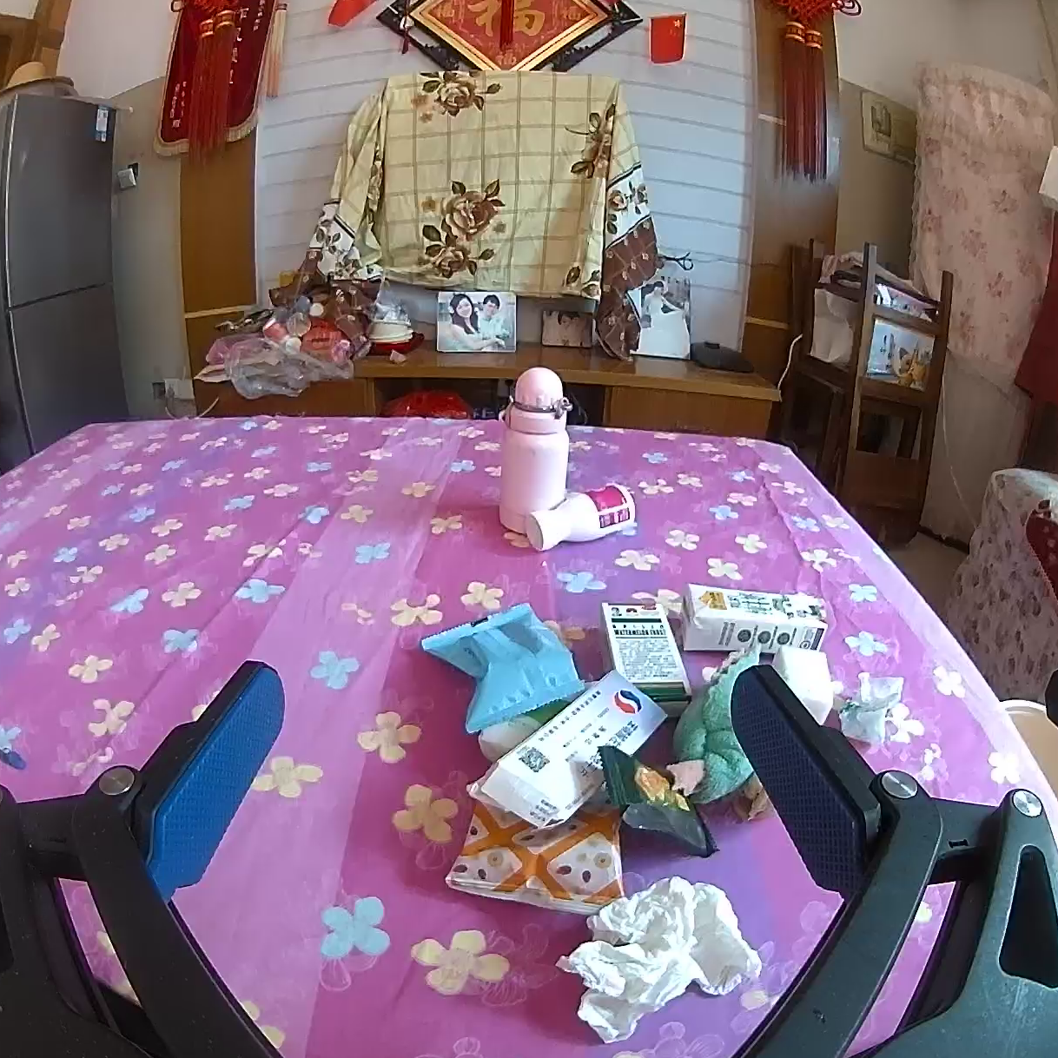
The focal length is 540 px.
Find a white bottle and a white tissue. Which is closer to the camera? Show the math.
White bottle: pixel (604, 511), depth ~ 52.7 cm
White tissue: pixel (667, 938), depth ~ 17.5 cm
Depths: 17.5 < 52.7
Closer: white tissue
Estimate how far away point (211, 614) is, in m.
0.41
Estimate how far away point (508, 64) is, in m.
1.27
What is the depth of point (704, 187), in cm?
146.5
